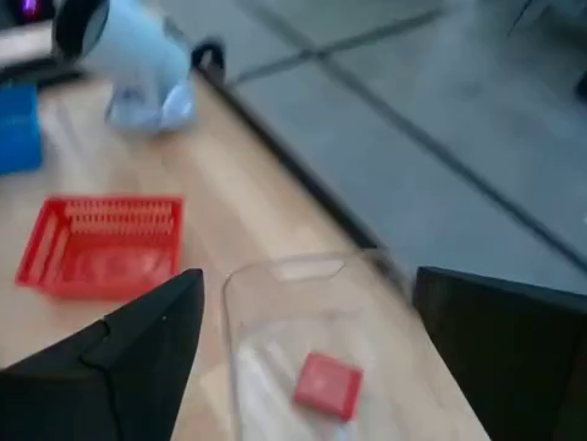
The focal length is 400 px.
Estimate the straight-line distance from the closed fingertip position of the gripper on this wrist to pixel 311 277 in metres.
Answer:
0.367

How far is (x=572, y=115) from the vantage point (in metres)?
2.310

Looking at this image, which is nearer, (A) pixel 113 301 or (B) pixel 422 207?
(A) pixel 113 301

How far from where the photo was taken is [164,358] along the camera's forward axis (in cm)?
7.8

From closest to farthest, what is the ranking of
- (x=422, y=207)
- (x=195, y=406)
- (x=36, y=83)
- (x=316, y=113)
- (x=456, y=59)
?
(x=195, y=406)
(x=36, y=83)
(x=422, y=207)
(x=316, y=113)
(x=456, y=59)

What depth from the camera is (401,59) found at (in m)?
2.462

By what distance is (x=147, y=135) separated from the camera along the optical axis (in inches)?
22.96

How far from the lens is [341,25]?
2.645 metres

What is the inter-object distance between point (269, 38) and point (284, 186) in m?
2.176

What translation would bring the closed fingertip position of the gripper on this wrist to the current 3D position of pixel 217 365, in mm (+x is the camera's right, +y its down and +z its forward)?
(-84, 129, 290)

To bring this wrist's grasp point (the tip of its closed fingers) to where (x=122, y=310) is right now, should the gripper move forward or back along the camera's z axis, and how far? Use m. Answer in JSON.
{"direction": "back", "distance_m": 0.032}

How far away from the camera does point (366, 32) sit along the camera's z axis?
261.7cm

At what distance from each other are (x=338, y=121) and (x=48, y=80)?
61.53 inches

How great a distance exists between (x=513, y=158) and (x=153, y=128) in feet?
6.388

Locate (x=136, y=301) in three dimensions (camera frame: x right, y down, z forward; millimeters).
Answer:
(-33, 17, 83)

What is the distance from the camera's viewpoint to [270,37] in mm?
2452

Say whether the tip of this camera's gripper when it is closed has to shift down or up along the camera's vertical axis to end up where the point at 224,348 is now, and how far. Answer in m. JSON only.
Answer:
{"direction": "down", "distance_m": 0.115}

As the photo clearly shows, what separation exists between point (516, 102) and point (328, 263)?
2.334 m

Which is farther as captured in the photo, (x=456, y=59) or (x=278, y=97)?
(x=456, y=59)

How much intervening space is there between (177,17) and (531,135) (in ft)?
7.174

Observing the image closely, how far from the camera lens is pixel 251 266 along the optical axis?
1.552 feet

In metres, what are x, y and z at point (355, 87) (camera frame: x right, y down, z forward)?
(0.342, -0.740, 2.226)

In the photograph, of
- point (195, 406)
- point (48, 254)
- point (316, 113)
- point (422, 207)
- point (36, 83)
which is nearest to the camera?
point (195, 406)

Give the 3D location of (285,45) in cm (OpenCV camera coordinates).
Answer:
(-5.1, -106.2, 241.2)

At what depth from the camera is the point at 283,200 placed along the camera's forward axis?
1.766ft

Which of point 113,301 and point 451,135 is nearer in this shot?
point 113,301

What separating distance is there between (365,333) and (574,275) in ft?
5.172
